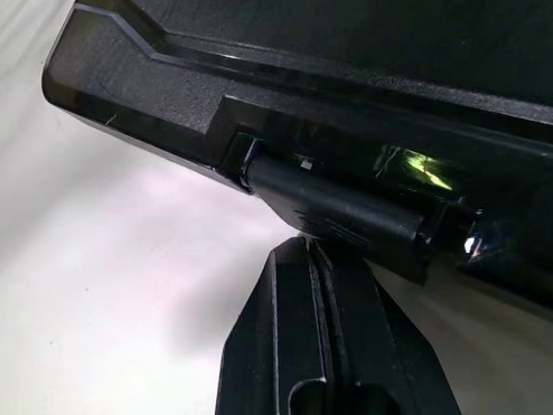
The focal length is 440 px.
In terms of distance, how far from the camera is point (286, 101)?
0.252 ft

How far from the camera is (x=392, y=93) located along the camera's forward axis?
0.070 m

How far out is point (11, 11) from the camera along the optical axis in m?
0.201

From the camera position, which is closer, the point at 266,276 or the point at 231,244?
the point at 266,276

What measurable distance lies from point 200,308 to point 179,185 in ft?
0.115

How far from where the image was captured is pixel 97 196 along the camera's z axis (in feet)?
0.444

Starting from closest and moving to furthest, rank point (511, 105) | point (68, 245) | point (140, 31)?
1. point (511, 105)
2. point (140, 31)
3. point (68, 245)

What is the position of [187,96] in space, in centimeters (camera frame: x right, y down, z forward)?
(-1.8, -2.2, 8.7)

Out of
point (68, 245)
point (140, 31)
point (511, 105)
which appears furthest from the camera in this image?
point (68, 245)

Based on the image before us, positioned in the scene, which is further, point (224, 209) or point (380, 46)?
point (224, 209)

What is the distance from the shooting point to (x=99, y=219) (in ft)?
0.433

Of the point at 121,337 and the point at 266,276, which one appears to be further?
the point at 121,337

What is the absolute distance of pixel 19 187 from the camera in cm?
15.6

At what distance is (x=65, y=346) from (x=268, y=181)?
86 millimetres

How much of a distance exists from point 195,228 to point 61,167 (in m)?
0.066

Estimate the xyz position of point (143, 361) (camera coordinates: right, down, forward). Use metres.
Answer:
(-0.033, 0.039, 0.109)

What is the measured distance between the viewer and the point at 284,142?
0.246ft

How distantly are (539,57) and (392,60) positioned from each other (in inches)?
0.78

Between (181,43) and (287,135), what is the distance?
3.5 centimetres

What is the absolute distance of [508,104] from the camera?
63mm

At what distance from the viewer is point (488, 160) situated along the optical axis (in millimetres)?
62

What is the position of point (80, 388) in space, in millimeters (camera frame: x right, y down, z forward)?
(-53, 49, 114)

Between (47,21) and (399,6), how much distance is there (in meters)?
0.171
